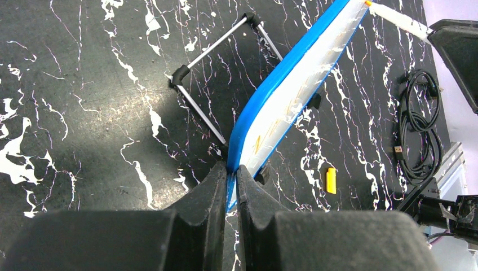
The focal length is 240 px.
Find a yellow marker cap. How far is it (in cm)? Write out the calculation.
Location: (331, 187)
Edge pixels: (331, 167), (331, 193)
Apparent span = 193 - 167 = 26 px
Real span: about 4.2 cm
Depth = focal length * real span / apparent span = 240 * 4.2 / 26 = 38.8 cm
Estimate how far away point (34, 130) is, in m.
0.21
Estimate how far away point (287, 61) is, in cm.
10.3
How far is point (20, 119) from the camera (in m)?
0.21
